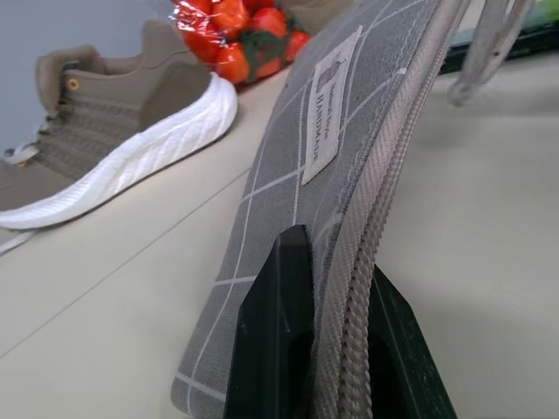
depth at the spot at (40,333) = 8.2 in
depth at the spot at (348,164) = 3.1 in
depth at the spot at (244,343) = 2.4 in
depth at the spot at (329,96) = 4.7 in
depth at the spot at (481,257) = 5.1 in
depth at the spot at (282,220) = 4.6 in
